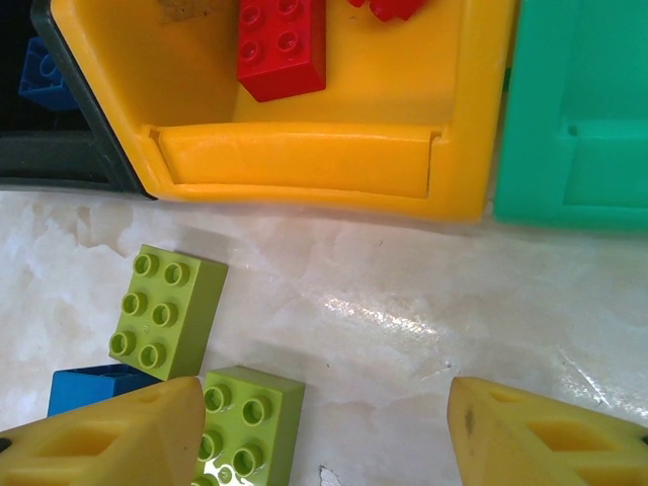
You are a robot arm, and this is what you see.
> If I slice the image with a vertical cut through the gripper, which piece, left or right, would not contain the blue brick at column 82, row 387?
right
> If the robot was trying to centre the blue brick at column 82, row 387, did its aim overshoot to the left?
no
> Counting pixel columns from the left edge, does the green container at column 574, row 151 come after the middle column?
yes
